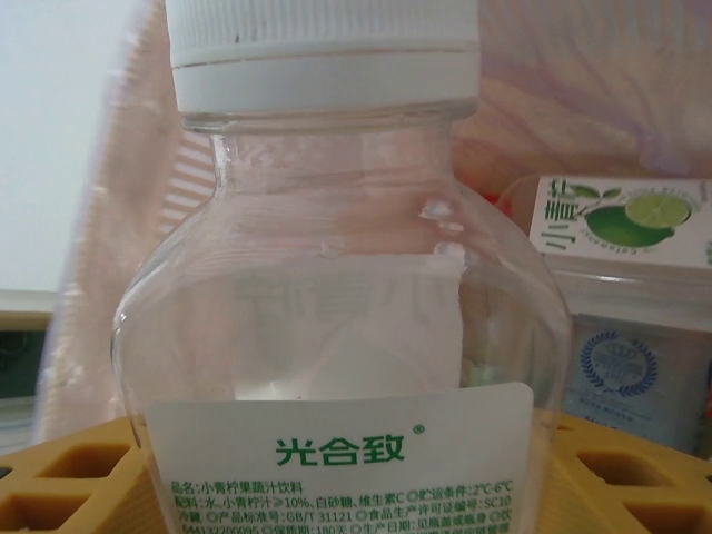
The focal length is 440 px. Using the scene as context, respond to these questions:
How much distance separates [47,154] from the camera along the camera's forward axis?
0.374 meters

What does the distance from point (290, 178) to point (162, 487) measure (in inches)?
1.87

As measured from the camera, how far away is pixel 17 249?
0.491 m

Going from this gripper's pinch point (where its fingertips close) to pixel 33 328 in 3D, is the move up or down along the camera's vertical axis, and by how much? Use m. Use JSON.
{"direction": "down", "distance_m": 0.065}

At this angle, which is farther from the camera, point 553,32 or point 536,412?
point 553,32

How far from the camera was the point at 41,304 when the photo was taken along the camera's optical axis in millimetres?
619

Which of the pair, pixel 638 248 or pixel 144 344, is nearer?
pixel 144 344

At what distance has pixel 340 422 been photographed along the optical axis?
0.053 meters

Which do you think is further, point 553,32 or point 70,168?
point 70,168

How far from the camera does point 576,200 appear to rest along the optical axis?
0.651 ft

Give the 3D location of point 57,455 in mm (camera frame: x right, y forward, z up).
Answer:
(-46, 68, -30)

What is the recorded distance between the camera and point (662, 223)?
0.589ft

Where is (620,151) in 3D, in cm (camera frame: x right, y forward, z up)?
(11.9, 19.5, 5.0)

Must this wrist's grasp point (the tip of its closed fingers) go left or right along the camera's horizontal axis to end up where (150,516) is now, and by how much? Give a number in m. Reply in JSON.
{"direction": "left", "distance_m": 0.030}

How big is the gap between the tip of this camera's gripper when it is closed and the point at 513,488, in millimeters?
40

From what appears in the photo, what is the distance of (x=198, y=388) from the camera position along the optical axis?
0.189 ft

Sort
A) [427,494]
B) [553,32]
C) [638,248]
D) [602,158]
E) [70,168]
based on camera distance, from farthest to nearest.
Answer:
[70,168], [602,158], [638,248], [553,32], [427,494]

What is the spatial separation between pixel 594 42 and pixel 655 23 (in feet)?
0.056

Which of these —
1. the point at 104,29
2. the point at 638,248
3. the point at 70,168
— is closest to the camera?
the point at 638,248

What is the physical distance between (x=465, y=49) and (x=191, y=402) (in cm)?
6.1

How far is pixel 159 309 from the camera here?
60 millimetres

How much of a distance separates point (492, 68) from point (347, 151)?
0.127 meters

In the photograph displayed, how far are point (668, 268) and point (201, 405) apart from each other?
0.186 metres

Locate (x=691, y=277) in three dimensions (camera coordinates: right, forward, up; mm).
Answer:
(134, 172, -5)

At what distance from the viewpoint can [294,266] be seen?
0.182 ft

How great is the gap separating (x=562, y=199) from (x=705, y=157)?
5.4 cm

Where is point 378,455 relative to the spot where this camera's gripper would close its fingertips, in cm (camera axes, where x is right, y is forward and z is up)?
(0.2, -3.9, 1.0)
